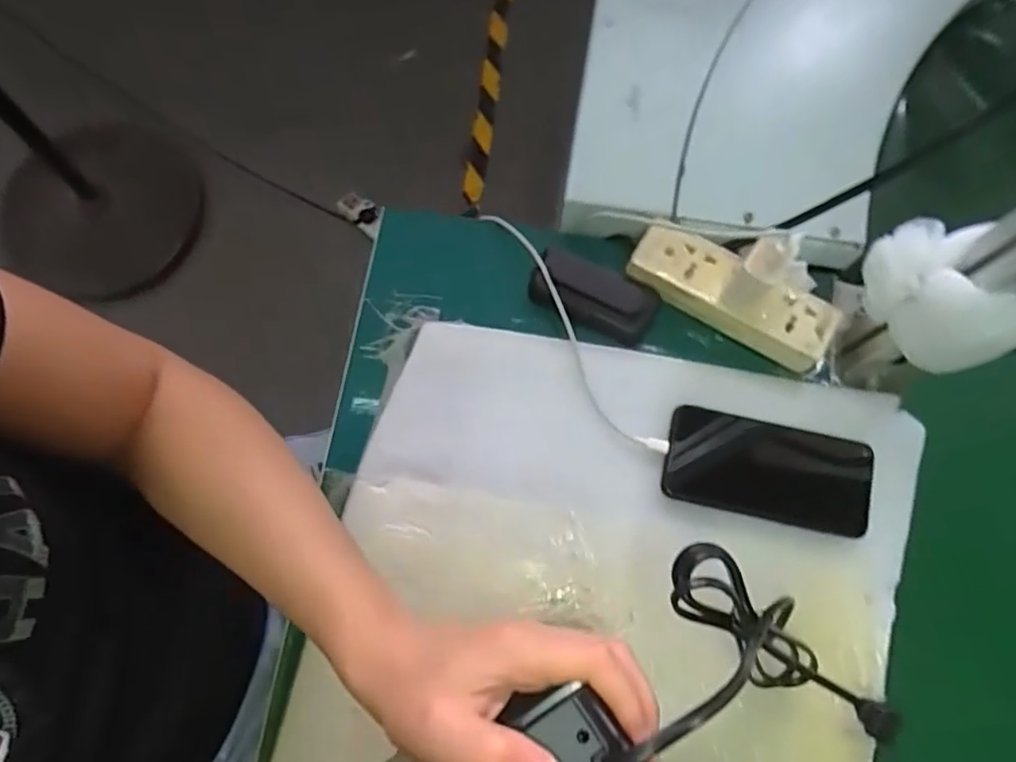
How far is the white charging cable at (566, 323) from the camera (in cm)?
50.5
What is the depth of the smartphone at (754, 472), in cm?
46.9
